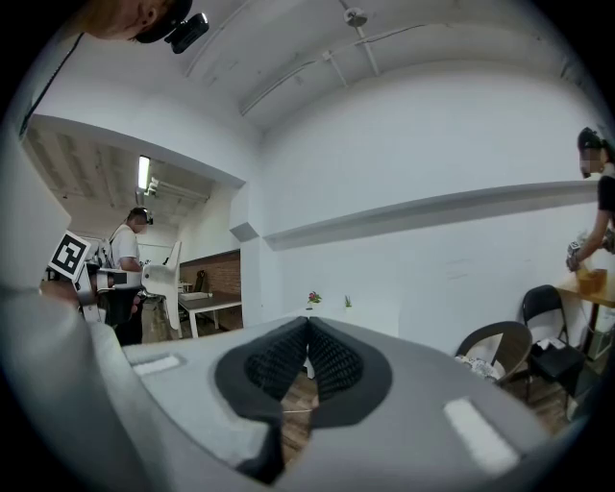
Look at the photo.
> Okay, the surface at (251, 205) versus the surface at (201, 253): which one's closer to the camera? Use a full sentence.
For the surface at (251, 205) versus the surface at (201, 253), closer to the camera is the surface at (251, 205).
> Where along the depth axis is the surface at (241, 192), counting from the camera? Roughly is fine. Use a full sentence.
The surface at (241, 192) sits 1.6 m from the camera.
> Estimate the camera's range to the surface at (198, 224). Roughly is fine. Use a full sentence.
The image puts the surface at (198, 224) at a depth of 3.2 m.
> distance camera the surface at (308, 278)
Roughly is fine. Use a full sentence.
The surface at (308, 278) lies at roughly 1.4 m from the camera.
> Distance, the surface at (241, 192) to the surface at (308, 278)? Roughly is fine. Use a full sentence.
Going straight from the surface at (241, 192) to the surface at (308, 278) covers 1.3 m.
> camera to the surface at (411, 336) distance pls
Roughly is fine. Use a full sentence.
The surface at (411, 336) appears at a camera distance of 0.8 m.
